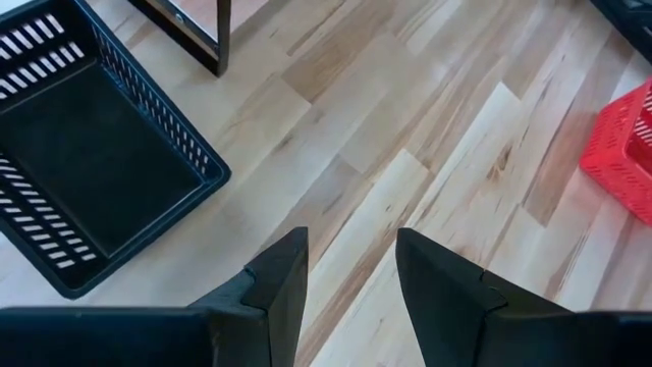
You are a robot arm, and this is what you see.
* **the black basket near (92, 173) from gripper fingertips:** 22.1 cm
